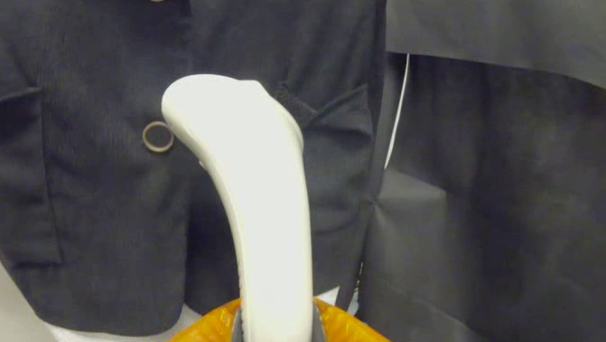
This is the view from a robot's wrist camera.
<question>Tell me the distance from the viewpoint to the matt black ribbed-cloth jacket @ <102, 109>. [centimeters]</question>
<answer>Approximately 15.7 cm.</answer>
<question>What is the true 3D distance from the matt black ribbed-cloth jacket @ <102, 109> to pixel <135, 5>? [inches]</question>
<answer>Approximately 3.5 in.</answer>
